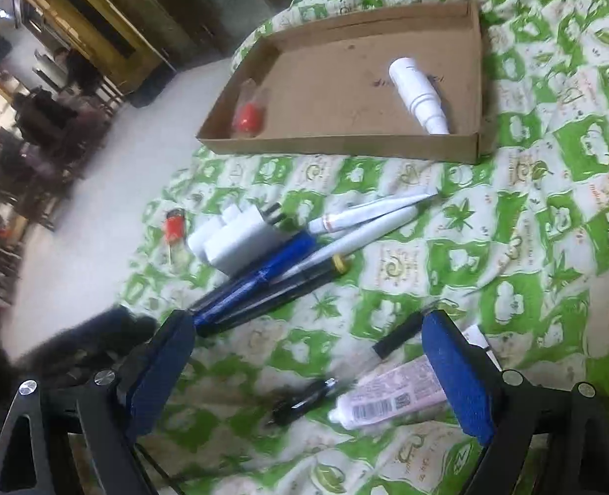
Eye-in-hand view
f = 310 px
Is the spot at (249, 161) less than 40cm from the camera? yes
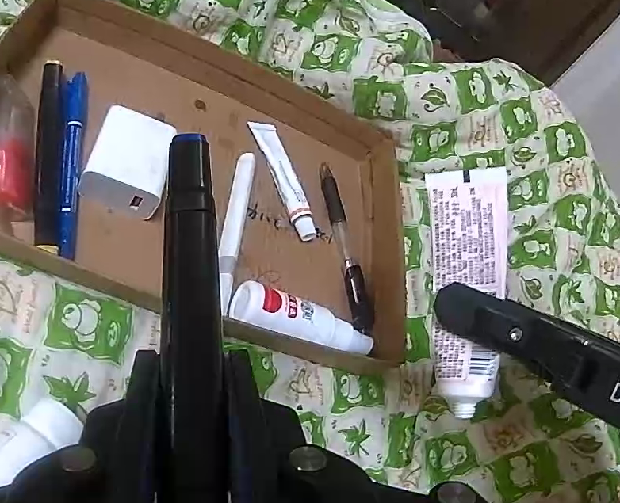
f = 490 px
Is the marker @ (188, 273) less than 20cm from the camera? yes
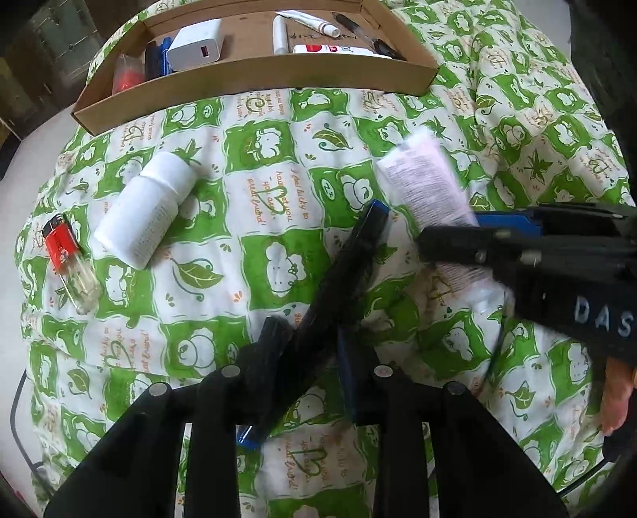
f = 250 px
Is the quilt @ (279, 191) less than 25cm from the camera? yes
